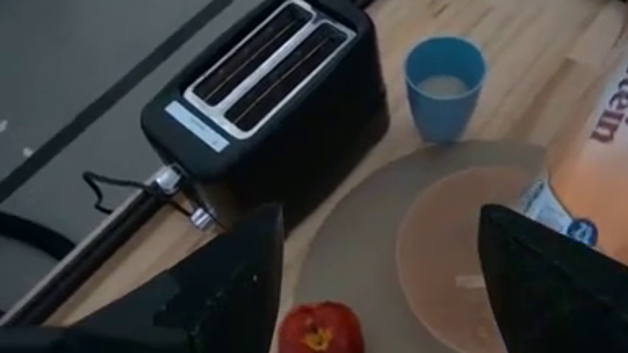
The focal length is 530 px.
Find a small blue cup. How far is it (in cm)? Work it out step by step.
Position in the image: (444, 61)
Opposite edges: (444, 36), (444, 142)
Size in the image = 142 - 36 = 106 px
Physical size ≈ 11.3 cm
Depth = focal length * physical size / size in the image = 530 * 11.3 / 106 = 56.5 cm
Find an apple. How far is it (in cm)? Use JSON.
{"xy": [321, 332], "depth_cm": 41.8}
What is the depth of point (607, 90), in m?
0.249
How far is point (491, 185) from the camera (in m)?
0.491
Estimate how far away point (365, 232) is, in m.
0.543
